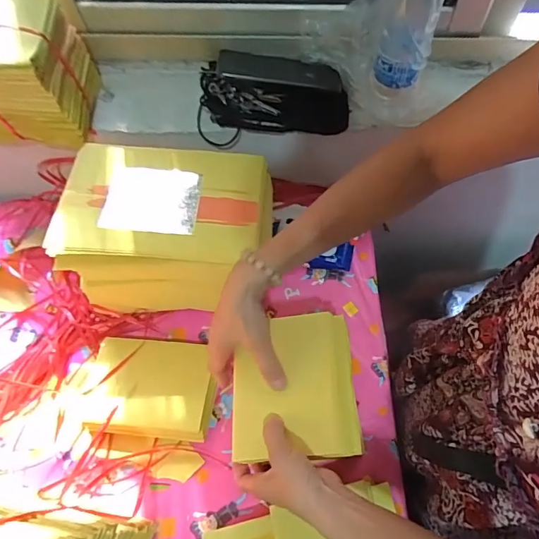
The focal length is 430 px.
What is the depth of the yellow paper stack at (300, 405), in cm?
47.5
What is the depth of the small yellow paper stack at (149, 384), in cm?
57.6
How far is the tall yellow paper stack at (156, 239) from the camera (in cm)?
57.4
